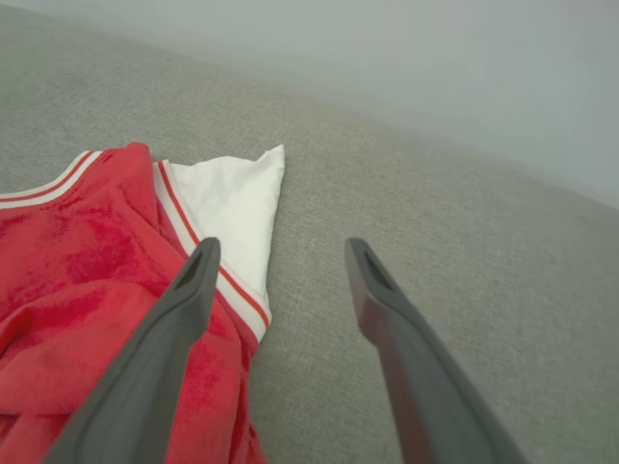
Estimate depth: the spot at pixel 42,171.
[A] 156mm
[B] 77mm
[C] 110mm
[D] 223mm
[D]
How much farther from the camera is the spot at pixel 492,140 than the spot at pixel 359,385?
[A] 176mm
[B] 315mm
[B]
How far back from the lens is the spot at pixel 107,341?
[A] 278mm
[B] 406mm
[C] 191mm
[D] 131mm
[D]
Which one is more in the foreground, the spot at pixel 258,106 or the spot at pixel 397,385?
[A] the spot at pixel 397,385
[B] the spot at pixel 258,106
[A]
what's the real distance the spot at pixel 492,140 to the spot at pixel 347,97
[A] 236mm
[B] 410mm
[A]
